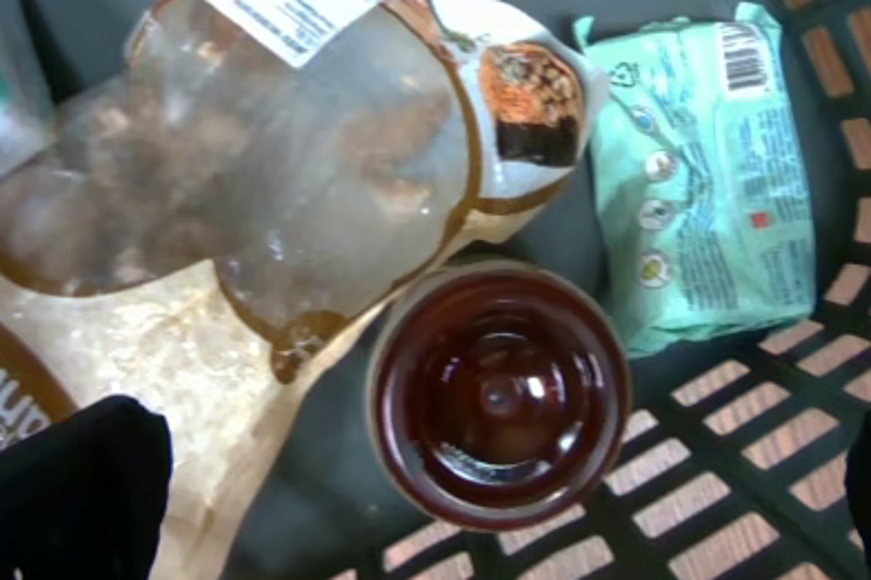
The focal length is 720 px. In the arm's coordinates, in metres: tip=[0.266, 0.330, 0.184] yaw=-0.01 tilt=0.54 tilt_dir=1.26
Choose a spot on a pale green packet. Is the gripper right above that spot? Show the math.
Pale green packet: pixel (703, 185)
Where the gripper would land: (436, 339)
Gap right in the image ≈ 0.094 m
Gap up in the image ≈ 0.042 m
Image right, in the arm's axes = (cos(yaw), sin(yaw)) = (cos(-0.01), sin(-0.01)) = (1.000, -0.010)
Image up, in the arm's axes = (-sin(yaw), cos(yaw)) = (0.010, 1.000)
Move = gap right * image right + gap up * image up = 0.094 * (1.000, -0.010) + 0.042 * (0.010, 1.000) = (0.094, 0.041) m
Goal = tip + move = (0.266, 0.330) + (0.094, 0.041) = (0.360, 0.371) m
Length of the move = sqrt(0.094^2 + 0.041^2) = 0.103 m
Lined up (within 0.02 m)? 0.103 >= 0.02, so no
